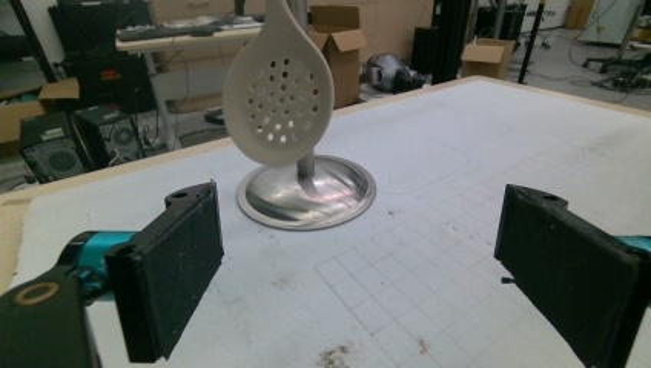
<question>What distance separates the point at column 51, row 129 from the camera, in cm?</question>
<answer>I'd say 133.5cm.</answer>
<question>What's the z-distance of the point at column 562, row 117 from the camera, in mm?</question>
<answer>527mm or so.</answer>
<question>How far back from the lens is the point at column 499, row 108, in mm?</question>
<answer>Approximately 571mm.</answer>
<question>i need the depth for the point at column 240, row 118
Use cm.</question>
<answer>27.1cm or so.</answer>
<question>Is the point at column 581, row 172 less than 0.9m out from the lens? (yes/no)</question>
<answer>yes</answer>
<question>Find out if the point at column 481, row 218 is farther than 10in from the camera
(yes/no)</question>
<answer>yes</answer>
